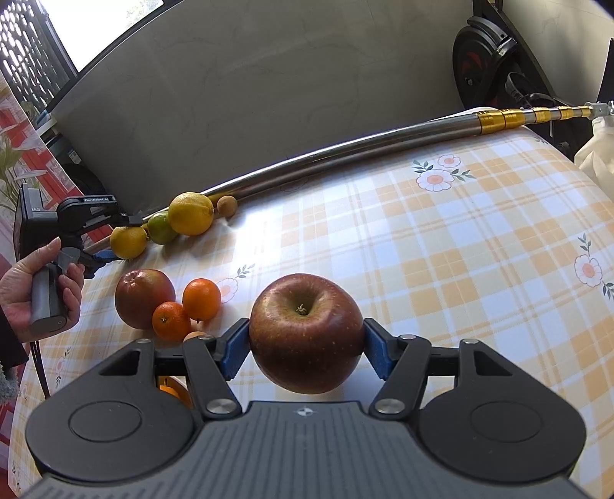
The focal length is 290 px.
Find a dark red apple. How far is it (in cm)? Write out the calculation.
Position in the image: (306, 324)
Endpoints: (249, 333), (364, 333)
Span in pixels = 364 − 249 = 115 px
Actual span ≈ 5.0 cm
Depth = focal length × actual span ÷ span in pixels = 290 × 5.0 ÷ 115 = 12.6 cm
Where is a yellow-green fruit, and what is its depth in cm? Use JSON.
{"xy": [190, 210], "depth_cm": 32.4}
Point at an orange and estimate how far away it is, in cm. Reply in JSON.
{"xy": [201, 300], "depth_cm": 23.9}
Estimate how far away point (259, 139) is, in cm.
131.9
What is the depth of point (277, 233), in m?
0.301
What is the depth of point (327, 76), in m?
1.096
